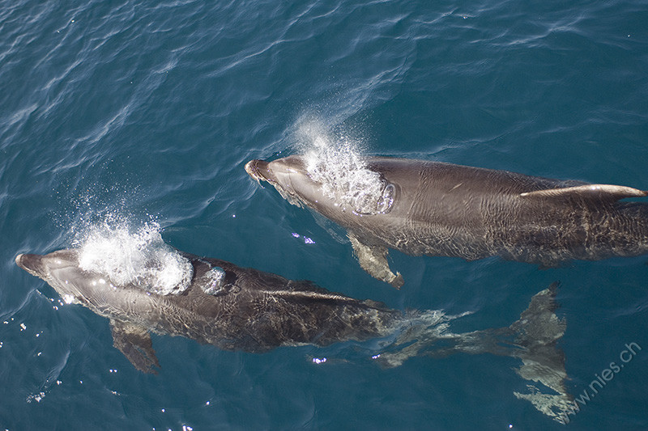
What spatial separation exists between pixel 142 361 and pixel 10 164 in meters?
9.36

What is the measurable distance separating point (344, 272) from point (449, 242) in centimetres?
226

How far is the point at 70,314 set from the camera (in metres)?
11.3

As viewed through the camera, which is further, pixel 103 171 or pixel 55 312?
pixel 103 171

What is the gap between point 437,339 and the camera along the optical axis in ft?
29.8

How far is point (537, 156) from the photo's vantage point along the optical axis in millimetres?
11297

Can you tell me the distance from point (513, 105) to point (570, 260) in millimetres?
4776

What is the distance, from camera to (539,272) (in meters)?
9.44

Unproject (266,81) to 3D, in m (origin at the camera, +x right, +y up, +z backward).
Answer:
(-1.66, 3.92, -14.90)

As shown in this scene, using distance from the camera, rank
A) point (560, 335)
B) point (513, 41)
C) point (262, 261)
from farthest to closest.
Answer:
point (513, 41), point (262, 261), point (560, 335)

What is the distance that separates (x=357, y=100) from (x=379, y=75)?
113 centimetres

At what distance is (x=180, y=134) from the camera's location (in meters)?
14.5

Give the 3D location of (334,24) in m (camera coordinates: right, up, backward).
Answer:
(0.31, 5.86, -15.67)

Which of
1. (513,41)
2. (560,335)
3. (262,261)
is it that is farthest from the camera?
(513,41)

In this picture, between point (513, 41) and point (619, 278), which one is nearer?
point (619, 278)

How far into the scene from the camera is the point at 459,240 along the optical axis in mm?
9492

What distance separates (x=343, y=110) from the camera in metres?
13.5

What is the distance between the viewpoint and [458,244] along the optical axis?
9.57m

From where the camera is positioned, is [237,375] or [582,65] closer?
[237,375]

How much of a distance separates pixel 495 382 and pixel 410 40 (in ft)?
32.6

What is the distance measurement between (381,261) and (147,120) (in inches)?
348

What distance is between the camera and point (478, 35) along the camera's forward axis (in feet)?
46.4

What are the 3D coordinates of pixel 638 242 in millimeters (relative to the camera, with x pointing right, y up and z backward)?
(5182, -453, -8414)
